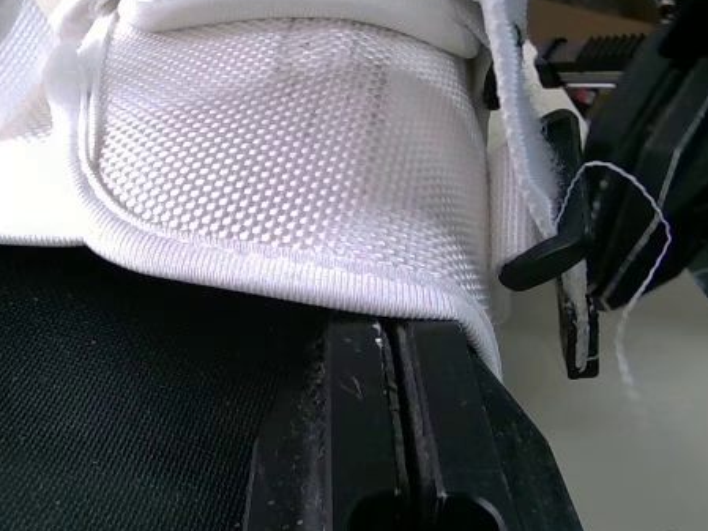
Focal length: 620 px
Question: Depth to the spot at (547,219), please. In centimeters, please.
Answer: Looks like 10.4 cm.

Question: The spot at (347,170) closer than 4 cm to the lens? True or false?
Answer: false

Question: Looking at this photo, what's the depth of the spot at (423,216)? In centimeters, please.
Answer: Roughly 9.7 cm.

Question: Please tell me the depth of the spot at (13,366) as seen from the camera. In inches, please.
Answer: Somewhere near 3.7 in.

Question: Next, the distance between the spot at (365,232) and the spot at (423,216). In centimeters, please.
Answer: About 1.3 cm, straight-line.

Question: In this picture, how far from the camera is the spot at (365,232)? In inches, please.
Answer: Estimated at 3.5 in.

